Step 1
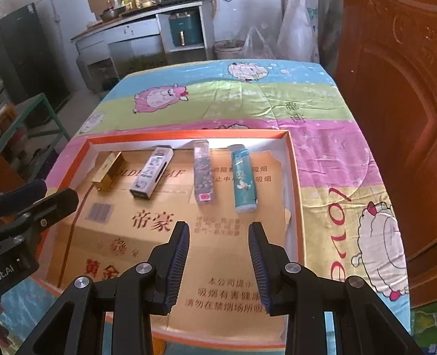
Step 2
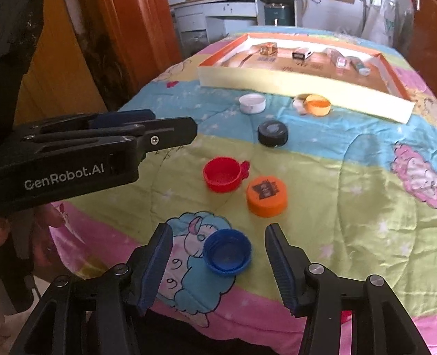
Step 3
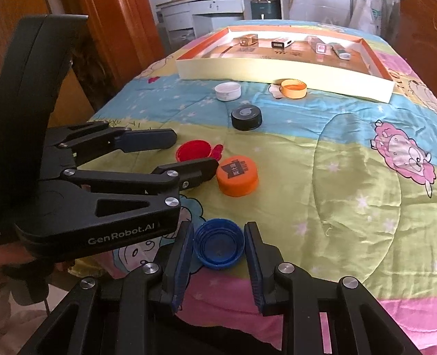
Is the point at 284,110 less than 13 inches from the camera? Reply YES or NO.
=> YES
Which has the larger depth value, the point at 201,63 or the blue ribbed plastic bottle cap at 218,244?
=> The point at 201,63
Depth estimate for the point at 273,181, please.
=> 6.0 inches
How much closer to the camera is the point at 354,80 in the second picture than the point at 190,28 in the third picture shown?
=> 56.2 inches
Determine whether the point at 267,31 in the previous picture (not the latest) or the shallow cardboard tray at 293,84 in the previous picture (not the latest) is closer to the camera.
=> The shallow cardboard tray at 293,84 in the previous picture (not the latest)
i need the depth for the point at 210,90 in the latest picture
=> 10.1 inches
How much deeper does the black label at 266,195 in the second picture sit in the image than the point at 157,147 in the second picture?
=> 1.1 inches
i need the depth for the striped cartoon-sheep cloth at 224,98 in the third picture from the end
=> 14.1 inches
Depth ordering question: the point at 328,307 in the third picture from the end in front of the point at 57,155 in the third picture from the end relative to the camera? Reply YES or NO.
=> YES
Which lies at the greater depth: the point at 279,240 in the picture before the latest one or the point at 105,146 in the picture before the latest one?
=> The point at 279,240 in the picture before the latest one
